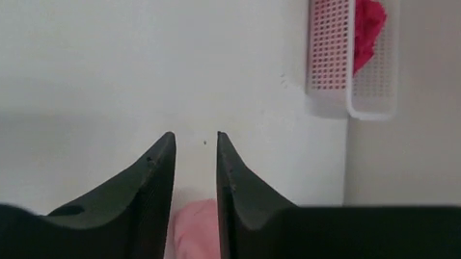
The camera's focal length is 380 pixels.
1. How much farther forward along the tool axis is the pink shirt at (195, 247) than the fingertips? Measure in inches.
2.6 inches
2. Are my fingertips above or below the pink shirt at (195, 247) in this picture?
above
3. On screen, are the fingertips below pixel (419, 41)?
yes
